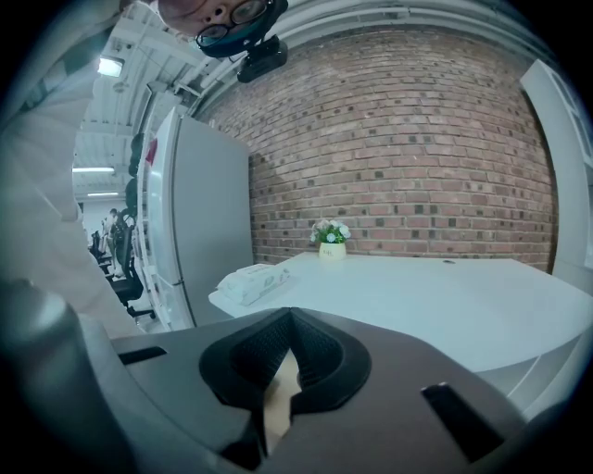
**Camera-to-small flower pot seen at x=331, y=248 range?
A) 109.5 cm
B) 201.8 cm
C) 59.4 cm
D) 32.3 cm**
C

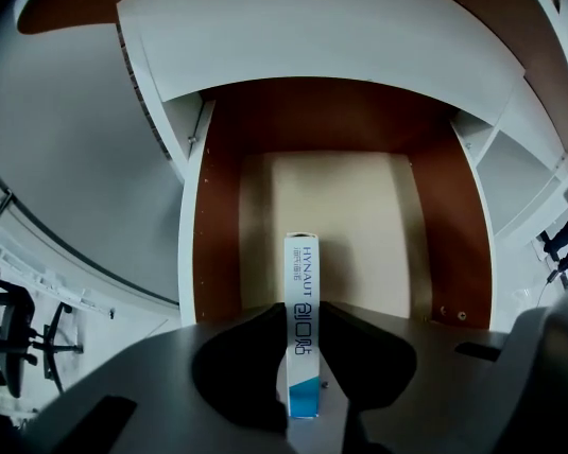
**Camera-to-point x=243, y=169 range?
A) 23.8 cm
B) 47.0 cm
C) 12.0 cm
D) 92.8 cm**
A

